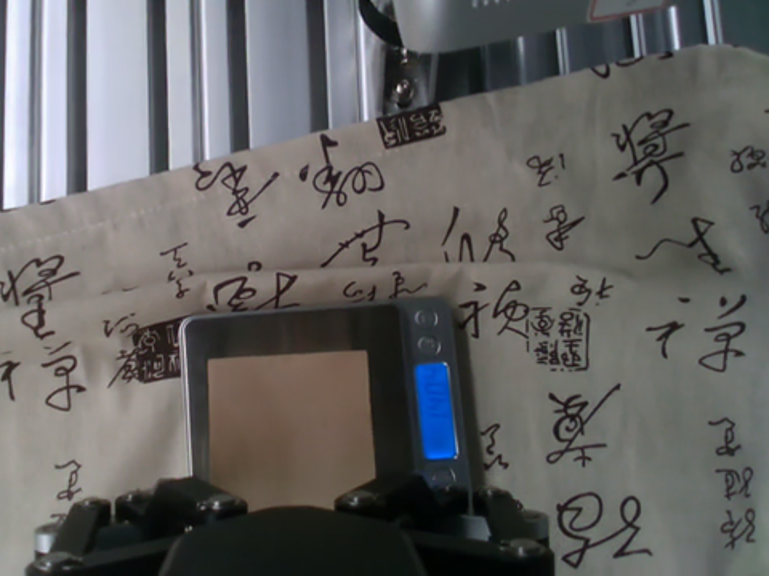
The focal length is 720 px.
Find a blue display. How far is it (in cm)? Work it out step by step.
Pixel: (430, 373)
Opposite edges: (430, 363), (441, 459)
Size in pixels = √((441 - 430)² + (459 - 363)²) = 97 px
True size ≈ 4.2 cm
Distance = focal length · true size / size in pixels = 720 · 4.2 / 97 = 31.2 cm
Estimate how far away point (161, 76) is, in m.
0.35
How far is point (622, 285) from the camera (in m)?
0.32
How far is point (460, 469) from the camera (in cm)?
32.3
